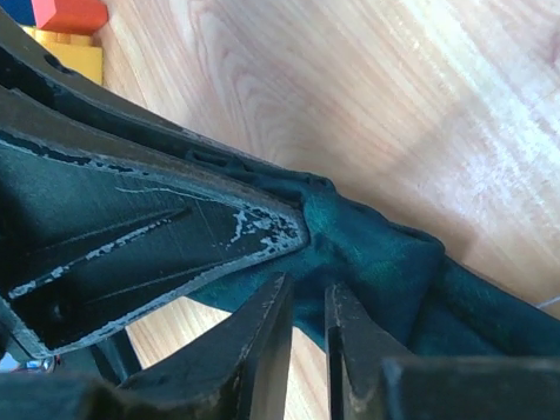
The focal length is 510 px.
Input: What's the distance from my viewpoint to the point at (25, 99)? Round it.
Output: 13 centimeters
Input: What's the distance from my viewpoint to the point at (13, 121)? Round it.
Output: 12 centimeters
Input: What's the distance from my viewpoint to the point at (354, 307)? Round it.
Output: 11 centimeters
